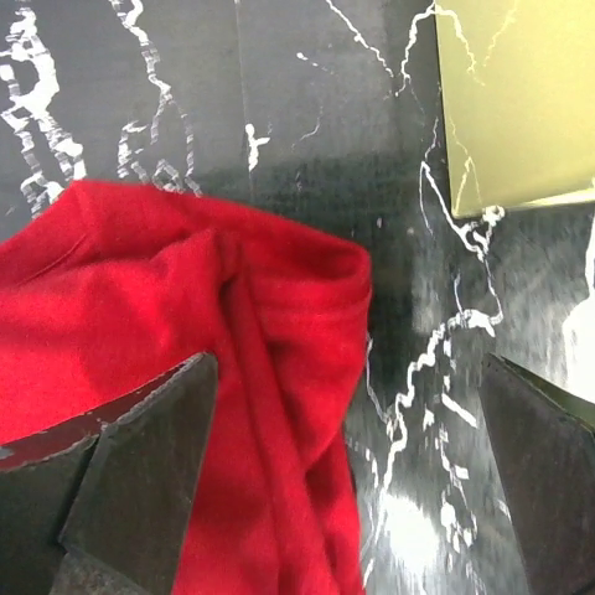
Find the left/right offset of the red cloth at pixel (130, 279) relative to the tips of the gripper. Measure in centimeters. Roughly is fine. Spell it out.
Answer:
Left by seven centimetres
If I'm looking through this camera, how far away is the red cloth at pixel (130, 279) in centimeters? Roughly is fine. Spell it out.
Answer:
Sixteen centimetres
